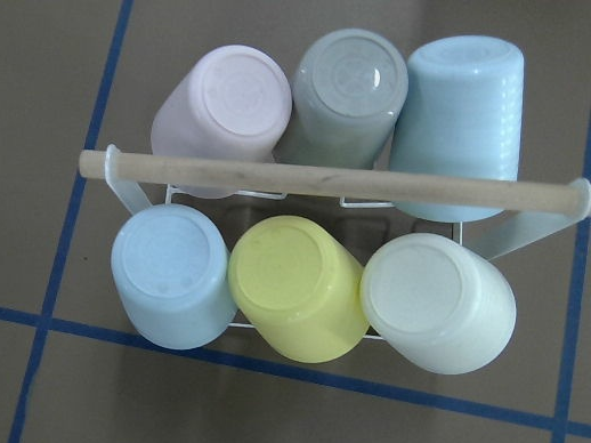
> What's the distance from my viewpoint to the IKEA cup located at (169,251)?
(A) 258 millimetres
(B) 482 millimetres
A
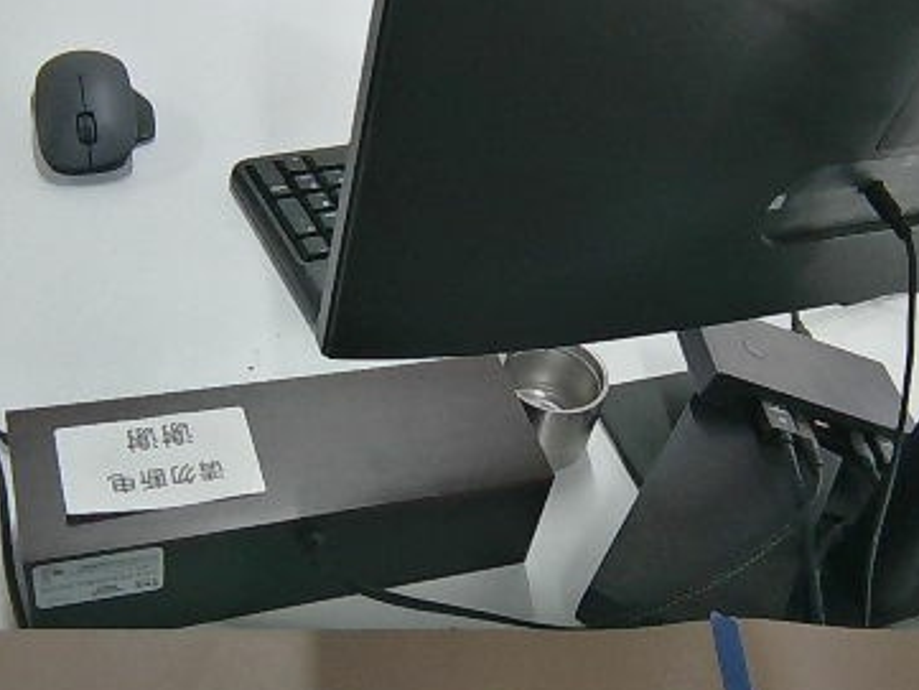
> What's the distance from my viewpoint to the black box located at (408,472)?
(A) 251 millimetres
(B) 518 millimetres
B
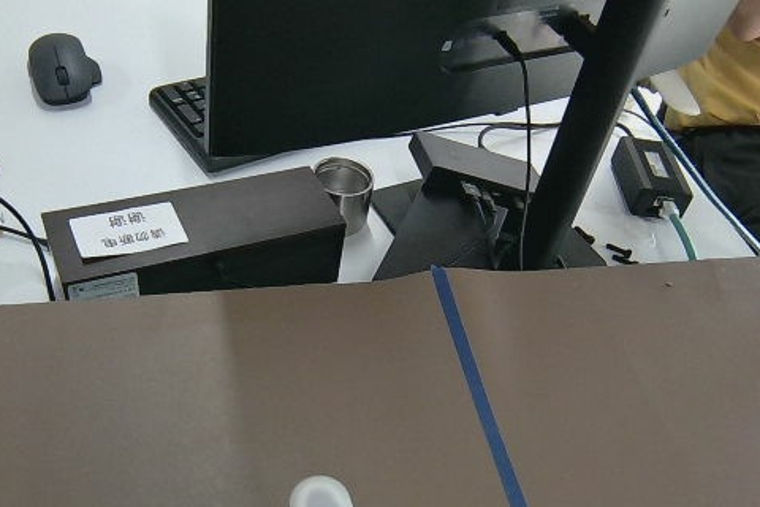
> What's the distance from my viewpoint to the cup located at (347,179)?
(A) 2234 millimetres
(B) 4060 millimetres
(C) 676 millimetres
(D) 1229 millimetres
C
